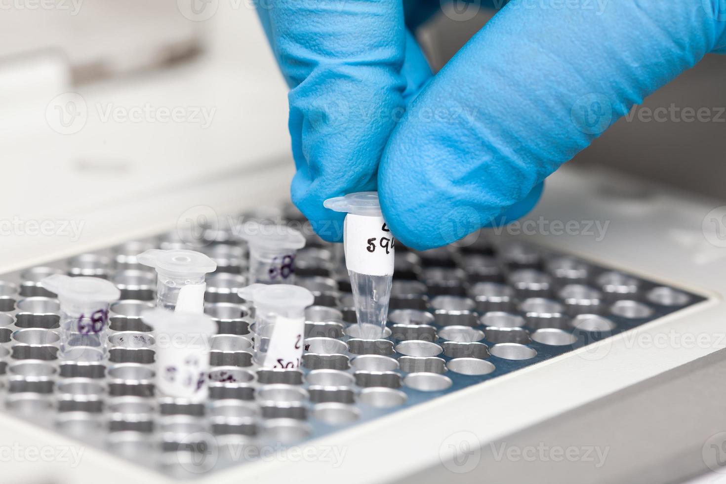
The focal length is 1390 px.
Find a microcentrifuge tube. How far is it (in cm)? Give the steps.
Pixel: (367, 258)
Edge pixels: (358, 193), (378, 337)
Size in pixels = √((378 − 358)² + (337 − 193)²) = 145 px
Actual size ≈ 2.0 cm
Distance = focal length × actual size ÷ size in pixels = 1390 × 2.0 ÷ 145 = 19.2 cm
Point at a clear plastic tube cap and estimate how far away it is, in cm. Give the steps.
Pixel: (178, 261)
Edge pixels: (137, 257), (216, 265)
Size in pixels = √((216 − 137)² + (265 − 257)²) = 79 px
Actual size ≈ 1.1 cm
Distance = focal length × actual size ÷ size in pixels = 1390 × 1.1 ÷ 79 = 19.4 cm
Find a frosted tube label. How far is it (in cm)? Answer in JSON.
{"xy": [368, 245], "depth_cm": 19.4}
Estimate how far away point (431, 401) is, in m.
0.177
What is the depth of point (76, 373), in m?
0.179
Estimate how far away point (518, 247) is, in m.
0.236
